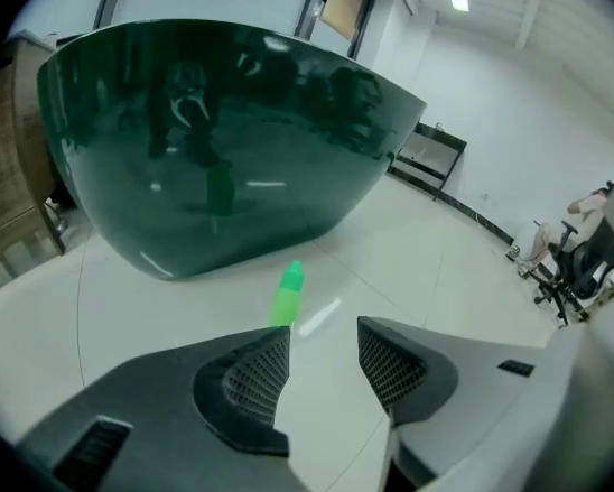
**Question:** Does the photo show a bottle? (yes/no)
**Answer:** yes

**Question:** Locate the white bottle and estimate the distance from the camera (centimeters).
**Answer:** not in this picture

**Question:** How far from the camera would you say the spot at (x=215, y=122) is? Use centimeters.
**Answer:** 18.8cm

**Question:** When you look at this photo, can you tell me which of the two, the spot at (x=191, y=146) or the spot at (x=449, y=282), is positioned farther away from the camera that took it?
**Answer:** the spot at (x=449, y=282)

